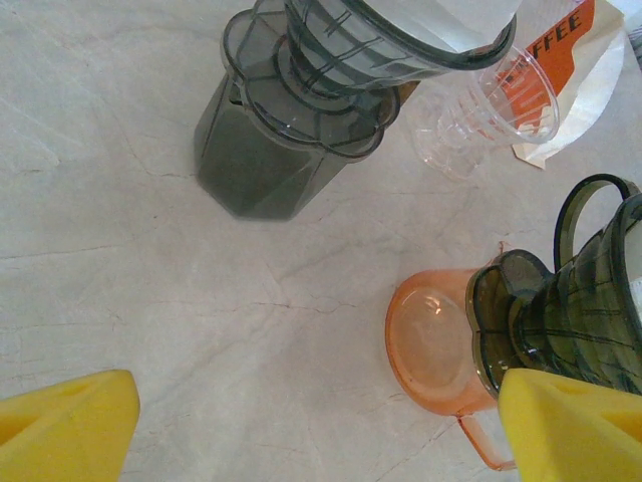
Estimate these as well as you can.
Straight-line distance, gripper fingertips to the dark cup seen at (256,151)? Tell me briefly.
approx 5.4 inches
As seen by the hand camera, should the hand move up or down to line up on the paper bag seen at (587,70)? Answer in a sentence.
Shift up.
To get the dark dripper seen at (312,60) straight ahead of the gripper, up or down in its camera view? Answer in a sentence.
Go up.
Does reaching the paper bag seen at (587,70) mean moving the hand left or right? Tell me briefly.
Right.
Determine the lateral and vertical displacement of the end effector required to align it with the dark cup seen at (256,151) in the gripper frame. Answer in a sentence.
The in-plane displacement from the gripper axis to the dark cup seen at (256,151) amounts to 1.2 inches to the left and 1.0 inches up.
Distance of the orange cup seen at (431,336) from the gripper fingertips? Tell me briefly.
Around 8.5 inches to the orange cup seen at (431,336).
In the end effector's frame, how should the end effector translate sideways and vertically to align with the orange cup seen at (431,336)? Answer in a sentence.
The alignment correction needed for the orange cup seen at (431,336) in the gripper frame is 3.4 inches to the right and 4.6 inches down.
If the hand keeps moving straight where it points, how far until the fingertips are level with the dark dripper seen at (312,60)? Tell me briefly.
The dark dripper seen at (312,60): 4.4 inches.
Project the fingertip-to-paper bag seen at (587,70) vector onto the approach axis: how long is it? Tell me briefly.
Still 13.6 inches.
